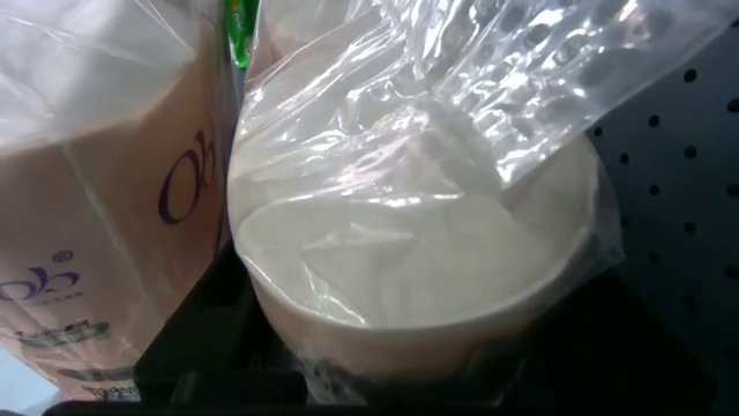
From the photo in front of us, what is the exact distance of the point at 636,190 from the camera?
20.6cm

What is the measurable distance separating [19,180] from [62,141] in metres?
0.01

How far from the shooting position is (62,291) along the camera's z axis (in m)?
0.09

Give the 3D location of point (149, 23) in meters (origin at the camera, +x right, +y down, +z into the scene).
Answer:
(-0.050, -0.043, 0.088)

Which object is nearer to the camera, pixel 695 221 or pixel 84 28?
pixel 84 28

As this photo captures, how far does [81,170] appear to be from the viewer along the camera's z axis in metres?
0.08

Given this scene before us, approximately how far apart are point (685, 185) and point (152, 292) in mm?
231

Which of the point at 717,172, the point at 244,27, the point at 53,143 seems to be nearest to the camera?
the point at 53,143

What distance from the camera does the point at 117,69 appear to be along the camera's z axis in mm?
80

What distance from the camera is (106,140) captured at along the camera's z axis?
0.08m

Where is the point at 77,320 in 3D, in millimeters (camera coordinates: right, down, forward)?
(-77, 30, 103)

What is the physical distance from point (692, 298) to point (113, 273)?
0.24m

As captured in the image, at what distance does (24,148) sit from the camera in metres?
0.07

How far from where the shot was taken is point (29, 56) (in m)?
0.07

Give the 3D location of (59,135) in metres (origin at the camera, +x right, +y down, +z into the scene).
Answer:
(-0.056, -0.014, 0.071)

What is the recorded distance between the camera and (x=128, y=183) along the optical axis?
3.35 inches

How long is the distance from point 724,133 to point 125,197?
233 mm

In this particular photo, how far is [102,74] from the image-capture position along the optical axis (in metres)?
0.08

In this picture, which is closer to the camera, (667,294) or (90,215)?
(90,215)

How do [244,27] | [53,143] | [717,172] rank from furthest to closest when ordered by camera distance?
[244,27], [717,172], [53,143]

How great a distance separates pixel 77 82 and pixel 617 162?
0.25m

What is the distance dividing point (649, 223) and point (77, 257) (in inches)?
9.61

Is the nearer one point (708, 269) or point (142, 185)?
point (142, 185)
